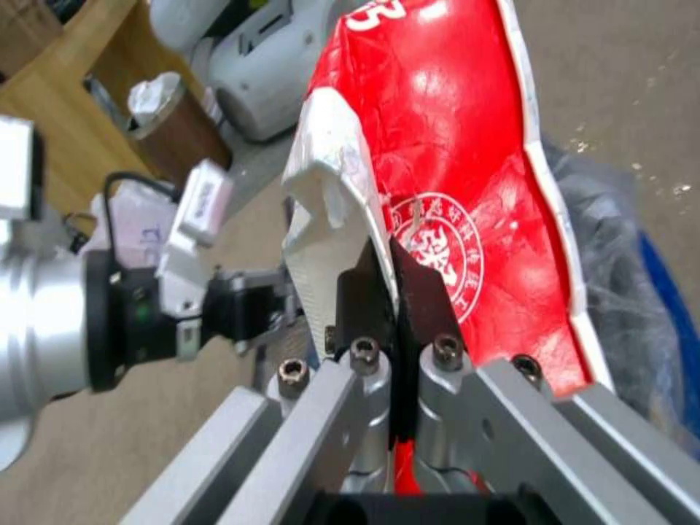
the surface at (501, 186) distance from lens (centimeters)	17.1
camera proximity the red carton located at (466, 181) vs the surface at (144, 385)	red carton located at (466, 181)
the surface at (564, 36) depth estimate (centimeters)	80.8
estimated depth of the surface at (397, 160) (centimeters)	16.5
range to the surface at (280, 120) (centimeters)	112.8
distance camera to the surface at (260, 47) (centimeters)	103.9
